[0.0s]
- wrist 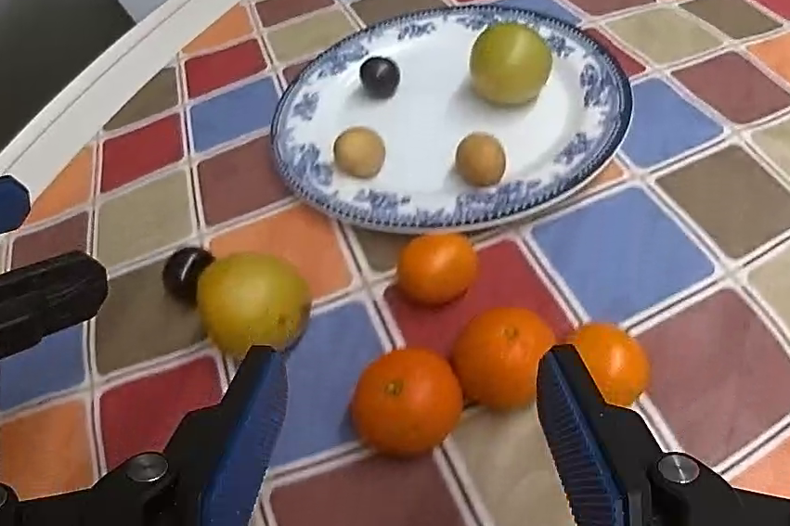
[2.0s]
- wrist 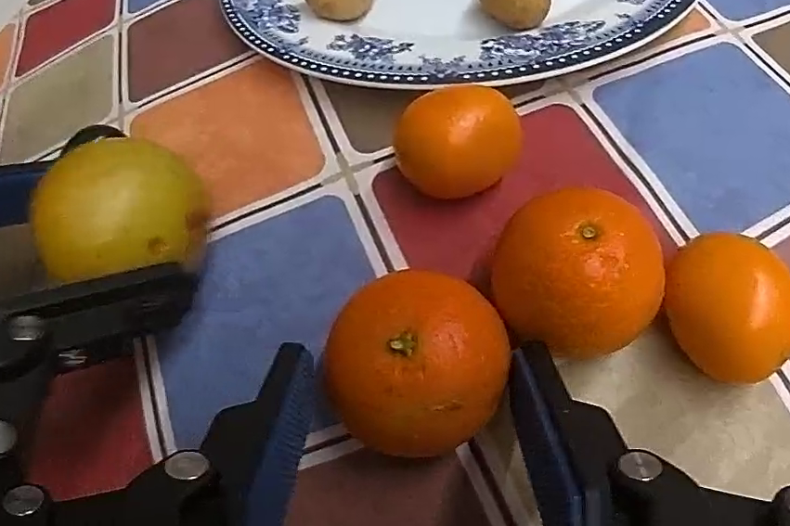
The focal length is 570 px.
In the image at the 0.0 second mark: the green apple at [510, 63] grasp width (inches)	2
